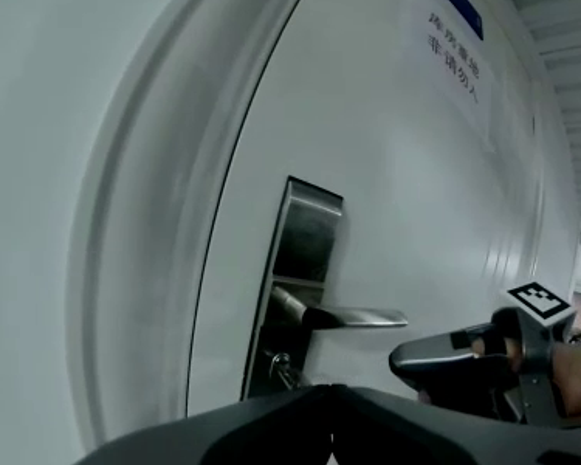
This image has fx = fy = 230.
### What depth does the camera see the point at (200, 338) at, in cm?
21.3

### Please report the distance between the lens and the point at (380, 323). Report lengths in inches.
8.7

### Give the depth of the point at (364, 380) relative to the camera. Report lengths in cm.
29.9

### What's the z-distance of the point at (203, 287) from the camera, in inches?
8.5

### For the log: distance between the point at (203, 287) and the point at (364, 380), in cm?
27.5

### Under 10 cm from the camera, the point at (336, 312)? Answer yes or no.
No.

